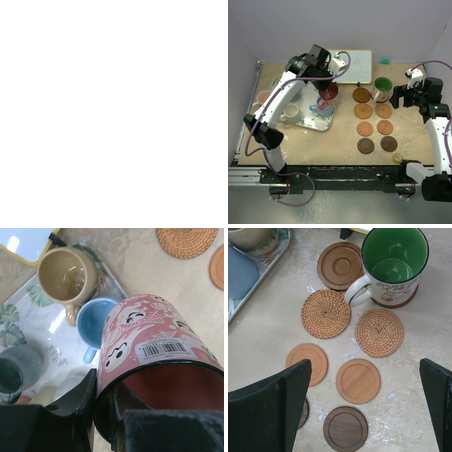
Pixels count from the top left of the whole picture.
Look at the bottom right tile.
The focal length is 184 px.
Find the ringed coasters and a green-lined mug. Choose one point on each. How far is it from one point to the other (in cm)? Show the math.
Ringed coasters: pixel (357, 380), depth ≈ 37.1 cm
Green-lined mug: pixel (395, 256), depth ≈ 35.3 cm
Offset in the image plane ≈ 25.5 cm
Depth offset = 37.1 − 35.3 = 1.8 cm
Straight-line distance = √(offset in the image plane² + depth offset²) = √(25.5² + 1.8²) = 25.6 cm
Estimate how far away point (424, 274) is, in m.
0.387
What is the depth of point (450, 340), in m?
0.369
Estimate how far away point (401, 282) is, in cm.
26.3
